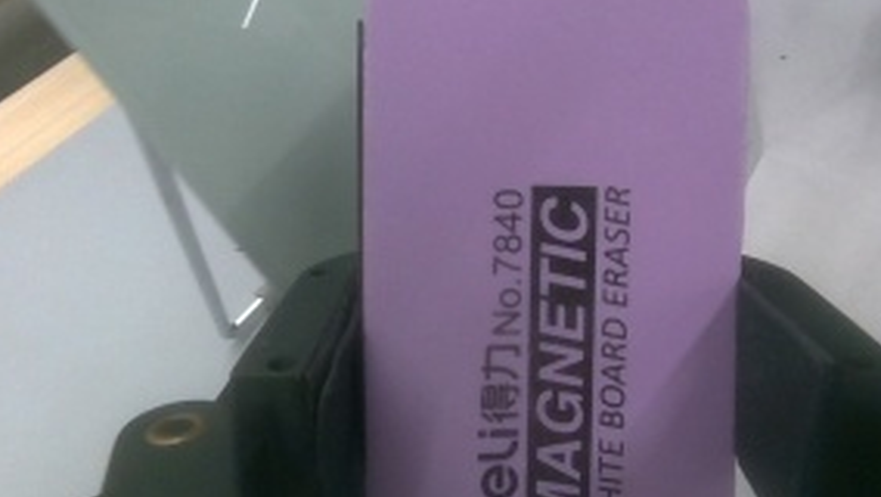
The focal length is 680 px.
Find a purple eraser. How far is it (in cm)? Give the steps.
Position in the image: (559, 41)
Opposite edges: (364, 281), (736, 281)
Size in pixels = 736 − 364 = 372 px
Actual size ≈ 4.4 cm
Distance = focal length × actual size ÷ size in pixels = 680 × 4.4 ÷ 372 = 8.0 cm
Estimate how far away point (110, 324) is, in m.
0.28
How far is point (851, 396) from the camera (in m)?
0.07
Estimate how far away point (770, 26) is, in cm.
36.7
